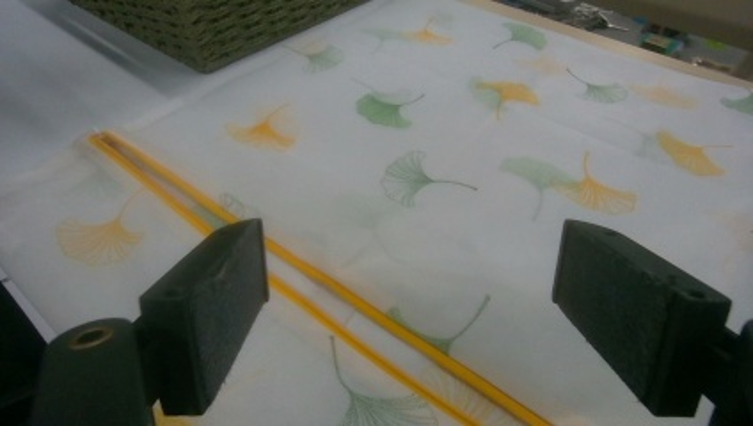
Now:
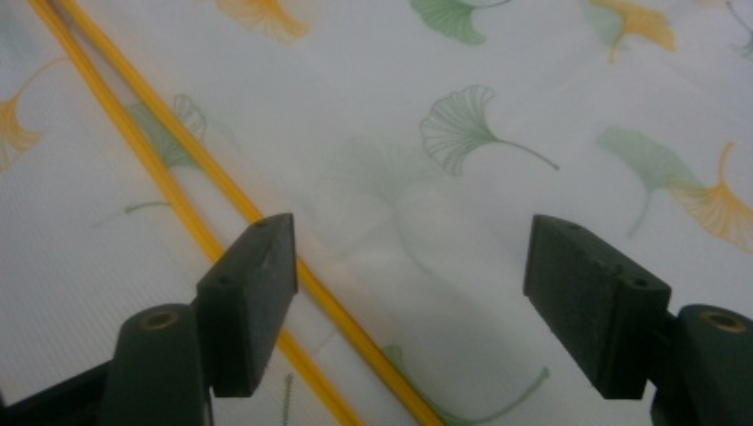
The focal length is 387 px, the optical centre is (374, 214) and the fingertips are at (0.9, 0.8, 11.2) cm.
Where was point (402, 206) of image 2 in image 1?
[380, 230]
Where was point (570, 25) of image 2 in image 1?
[466, 103]
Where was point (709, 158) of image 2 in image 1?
[576, 164]
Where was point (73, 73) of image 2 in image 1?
[151, 195]
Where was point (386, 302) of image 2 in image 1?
[382, 286]
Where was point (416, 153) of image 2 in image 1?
[381, 198]
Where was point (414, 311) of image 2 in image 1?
[401, 287]
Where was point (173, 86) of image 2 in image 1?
[217, 190]
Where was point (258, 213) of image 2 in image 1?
[288, 251]
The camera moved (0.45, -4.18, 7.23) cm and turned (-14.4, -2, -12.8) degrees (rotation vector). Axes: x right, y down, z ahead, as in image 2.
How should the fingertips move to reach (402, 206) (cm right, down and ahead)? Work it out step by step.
Same point in image 1: (380, 230)
Lens distortion: small
With the camera's turn undone = (380, 230) rotated by (14.4, 2, 12.8) degrees = (401, 135)
Parallax in y = 135 − 206 = -71 px
Pixels from centre = 135 − 214 = -79 px
Depth = (focal length × move down − pixels from centre × move ahead) / parallax = (387 × (-4.18) − (-79) × 7.23) / (-71) = (-1617.66 − (-571.17)) / (-71) = -1046.49 / (-71) = 14.7 cm
Right of the camera = (x − centre x) × depth / focal length = (402 − 374) × 14.7 / 387 = 1.1 cm
Down from the camera = (y − centre y) × depth / focal length = (206 − 214) × 14.7 / 387 = -0.3 cm
Offset = (right, down, depth) − fingertips = (1.1, -0.3, 14.7) − (0.9, 0.8, 11.2) = (0.2, -1.1, 3.5) cm
Would the fingertips close on that exact spot? no
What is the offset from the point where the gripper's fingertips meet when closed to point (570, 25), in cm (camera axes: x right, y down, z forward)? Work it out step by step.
Same point in image 1: (466, 103)
Lens distortion: small
With the camera's turn undone = (466, 103) rotated by (14.4, 2, 12.8) degrees = (528, 15)
Parallax in x = 528 − 570 = -42 px
Pixels from centre = 528 − 374 = 154 px
Depth = (focal length × move right − pixels from centre × move ahead) / parallax = (387 × 0.45 − 154 × 7.23) / (-42) = (174.15 − 1113.42) / (-42) = -939.27 / (-42) = 22.4 cm
Right of the camera ≈ 11.5 cm
Down from the camera ≈ -11.0 cm
Offset = (right, down, depth) − fingertips = (11.5, -11.0, 22.4) − (0.9, 0.8, 11.2) = (10.6, -11.8, 11.2) cm
Would the fingertips close on that exact spot? no
